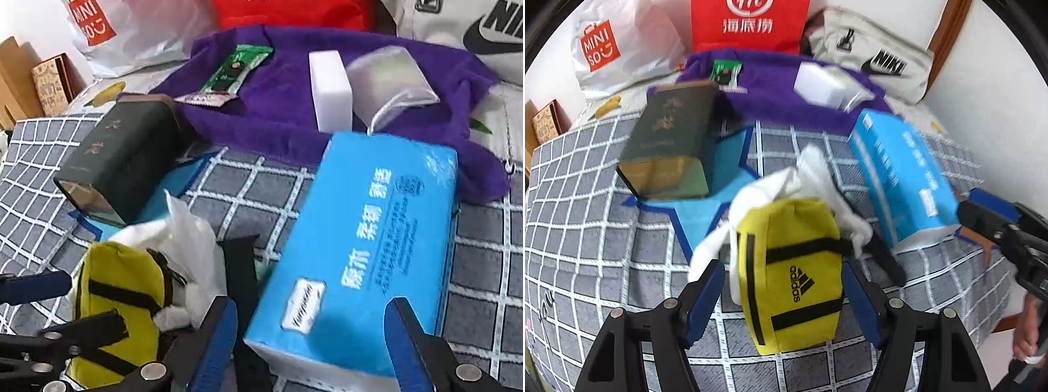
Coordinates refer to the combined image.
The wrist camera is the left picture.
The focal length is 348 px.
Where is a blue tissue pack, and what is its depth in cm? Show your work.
Pixel: (360, 250)
Edges: (289, 234), (450, 270)
Size in pixels = √((450 - 289)² + (270 - 234)²) = 165 px
Physical size ≈ 8.8 cm
Depth = focal length × physical size / size in pixels = 348 × 8.8 / 165 = 18.6 cm
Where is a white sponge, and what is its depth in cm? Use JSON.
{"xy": [330, 92], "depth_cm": 27.6}
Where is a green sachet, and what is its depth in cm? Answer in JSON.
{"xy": [236, 70], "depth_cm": 40.4}
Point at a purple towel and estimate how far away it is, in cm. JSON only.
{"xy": [410, 123], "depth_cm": 30.6}
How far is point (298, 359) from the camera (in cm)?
15.0
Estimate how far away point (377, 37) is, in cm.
37.8
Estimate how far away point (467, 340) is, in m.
0.191
